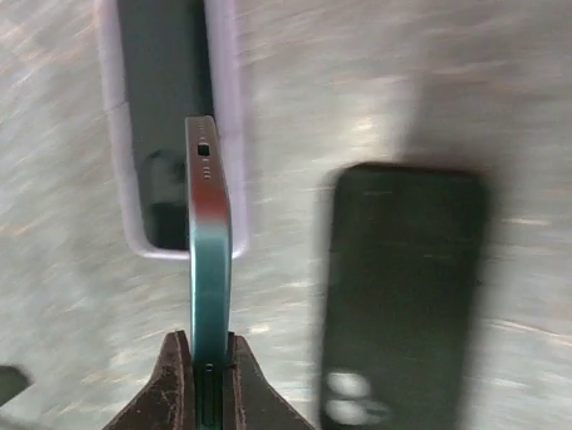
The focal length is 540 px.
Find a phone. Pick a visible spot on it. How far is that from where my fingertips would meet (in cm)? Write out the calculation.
Where the fingertips would meet: pixel (212, 348), depth ≈ 14.9 cm
Phone: pixel (411, 211), depth ≈ 24.4 cm
Forward = object depth - fingertip depth = 24.4 - 14.9 = 9.5 cm
Right of the fingertips ≈ 8.9 cm
Down from the fingertips ≈ -5.1 cm
Straight-line distance = √(forward² + right² + down²) = √(9.5² + 8.9² + (-5.1)²) = 14.0 cm
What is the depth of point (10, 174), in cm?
39.5
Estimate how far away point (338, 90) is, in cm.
24.8
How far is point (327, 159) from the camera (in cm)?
26.2
